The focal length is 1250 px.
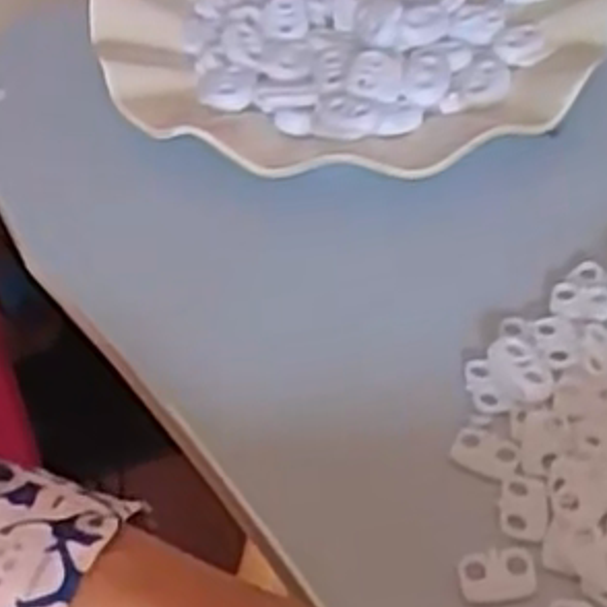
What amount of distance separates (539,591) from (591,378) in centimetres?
6.5

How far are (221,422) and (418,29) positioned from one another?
15.5cm

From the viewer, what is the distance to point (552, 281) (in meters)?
0.37

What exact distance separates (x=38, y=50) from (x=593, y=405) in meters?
0.24

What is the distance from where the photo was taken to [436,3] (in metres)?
0.44

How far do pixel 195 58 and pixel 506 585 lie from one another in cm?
22.5

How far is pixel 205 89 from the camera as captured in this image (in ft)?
1.39

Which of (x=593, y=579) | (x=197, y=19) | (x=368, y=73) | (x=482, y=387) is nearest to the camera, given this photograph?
(x=593, y=579)

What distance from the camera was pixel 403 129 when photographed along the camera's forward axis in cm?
40.9

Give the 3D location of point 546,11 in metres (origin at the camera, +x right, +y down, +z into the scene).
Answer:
(0.089, -0.107, 0.449)

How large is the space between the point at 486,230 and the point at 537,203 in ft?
0.07

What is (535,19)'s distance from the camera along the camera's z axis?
1.468 feet

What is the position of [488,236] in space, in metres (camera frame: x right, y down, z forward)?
(0.063, -0.023, 0.427)

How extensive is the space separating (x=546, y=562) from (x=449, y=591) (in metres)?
0.03

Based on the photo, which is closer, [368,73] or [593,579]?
[593,579]

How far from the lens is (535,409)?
0.34 m

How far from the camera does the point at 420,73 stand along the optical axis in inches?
16.42

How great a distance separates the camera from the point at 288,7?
45.0 cm

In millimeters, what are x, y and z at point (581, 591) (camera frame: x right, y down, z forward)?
(67, 69, 303)

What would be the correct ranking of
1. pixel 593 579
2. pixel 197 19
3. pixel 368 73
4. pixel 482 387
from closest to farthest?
pixel 593 579 < pixel 482 387 < pixel 368 73 < pixel 197 19

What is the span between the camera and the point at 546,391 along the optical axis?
34.0cm

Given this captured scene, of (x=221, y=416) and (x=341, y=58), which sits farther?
(x=341, y=58)
